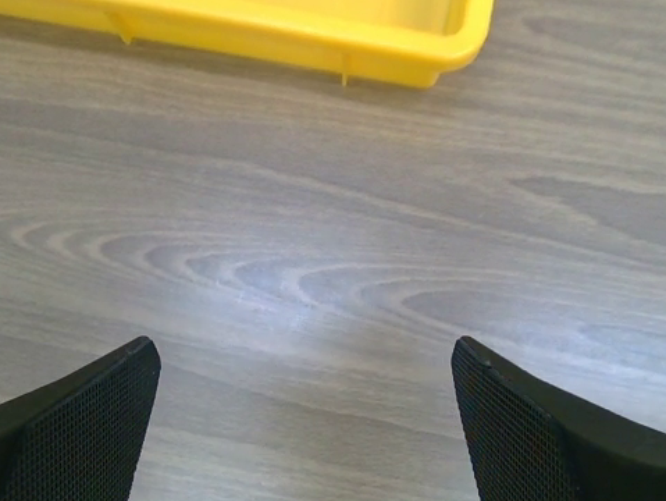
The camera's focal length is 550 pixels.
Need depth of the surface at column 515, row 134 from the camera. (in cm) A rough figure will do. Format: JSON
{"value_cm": 31}
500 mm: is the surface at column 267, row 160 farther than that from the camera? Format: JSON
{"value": false}
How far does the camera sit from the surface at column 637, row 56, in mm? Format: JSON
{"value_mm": 313}
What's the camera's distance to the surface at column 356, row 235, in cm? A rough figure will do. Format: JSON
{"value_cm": 30}
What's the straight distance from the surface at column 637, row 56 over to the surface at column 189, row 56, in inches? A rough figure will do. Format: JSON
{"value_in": 10}
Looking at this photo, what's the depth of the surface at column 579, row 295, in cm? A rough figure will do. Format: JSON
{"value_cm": 29}
